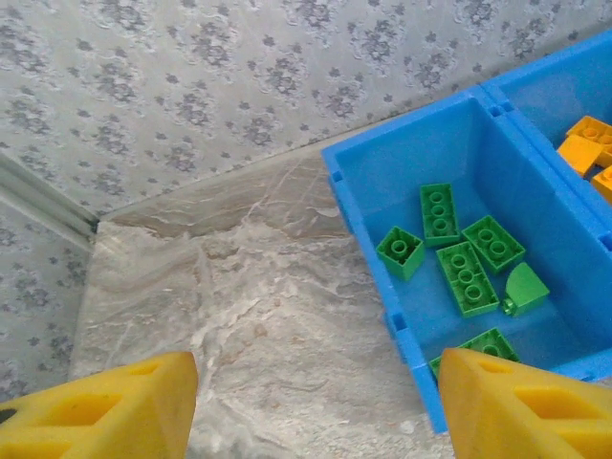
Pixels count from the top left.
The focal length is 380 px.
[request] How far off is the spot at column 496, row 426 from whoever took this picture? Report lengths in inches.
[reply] Maybe 2.6 in.
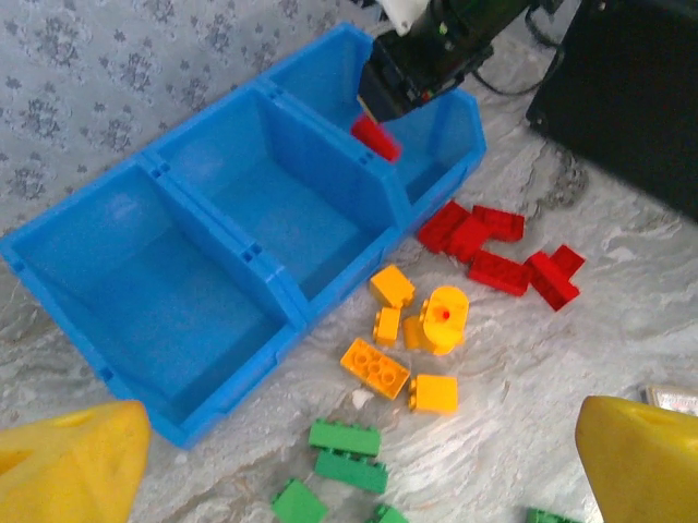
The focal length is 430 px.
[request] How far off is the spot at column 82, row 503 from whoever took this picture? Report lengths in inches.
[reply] Maybe 2.9 in.
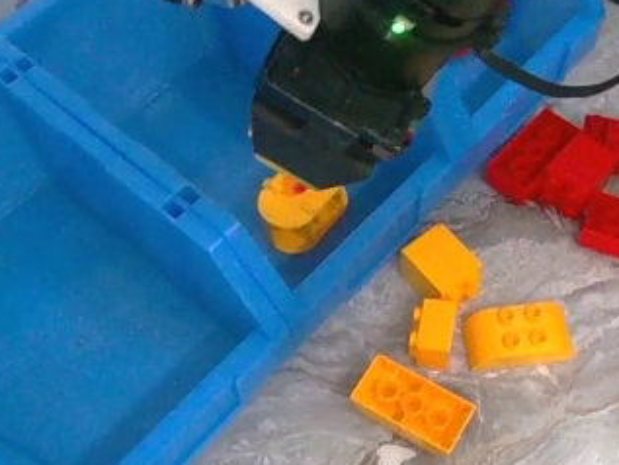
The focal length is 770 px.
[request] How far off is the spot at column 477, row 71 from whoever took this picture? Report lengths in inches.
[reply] Maybe 22.0 in.
